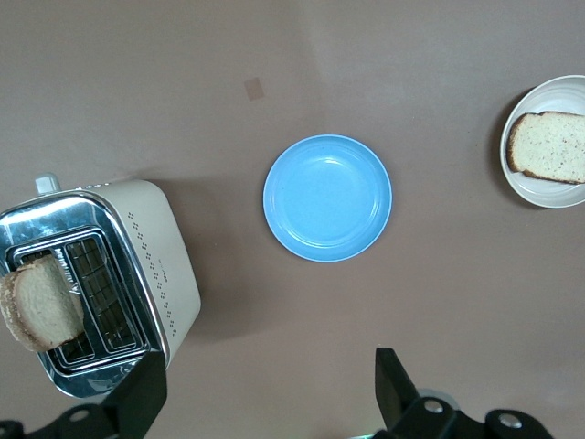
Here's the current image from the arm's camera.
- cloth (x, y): Not found
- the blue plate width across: 20.1 cm
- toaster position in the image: 164,264
